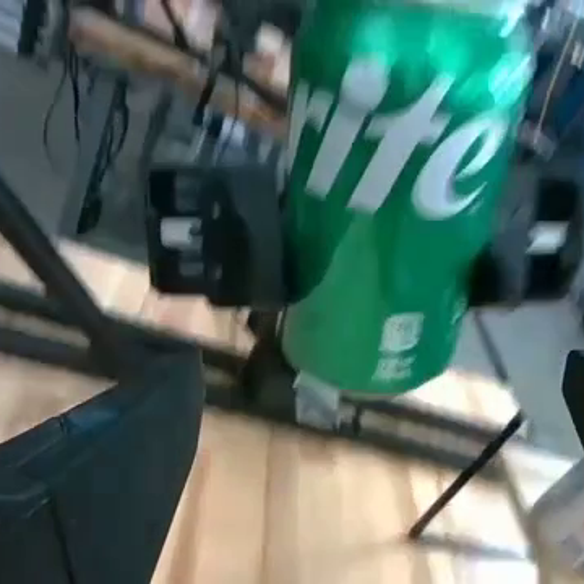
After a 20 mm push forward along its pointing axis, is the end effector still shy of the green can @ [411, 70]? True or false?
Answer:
true
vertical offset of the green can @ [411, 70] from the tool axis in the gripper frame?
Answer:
up 60 mm
